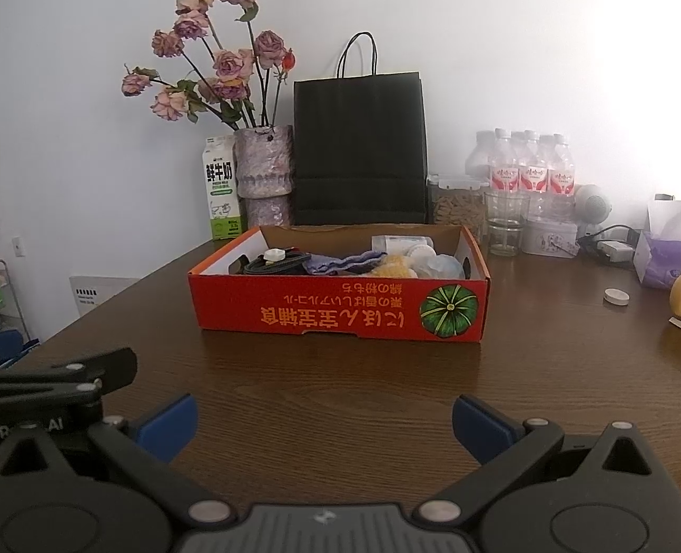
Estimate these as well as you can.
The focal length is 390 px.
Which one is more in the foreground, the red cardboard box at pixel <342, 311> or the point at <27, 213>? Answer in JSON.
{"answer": "red cardboard box at pixel <342, 311>"}

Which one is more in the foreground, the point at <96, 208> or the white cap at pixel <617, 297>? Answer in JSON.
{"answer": "white cap at pixel <617, 297>"}

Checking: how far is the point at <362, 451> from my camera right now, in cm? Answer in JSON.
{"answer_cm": 26.1}

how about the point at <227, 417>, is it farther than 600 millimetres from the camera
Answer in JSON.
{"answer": false}

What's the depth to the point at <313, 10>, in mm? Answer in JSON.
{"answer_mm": 720}

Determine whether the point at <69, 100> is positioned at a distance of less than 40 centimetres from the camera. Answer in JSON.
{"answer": false}

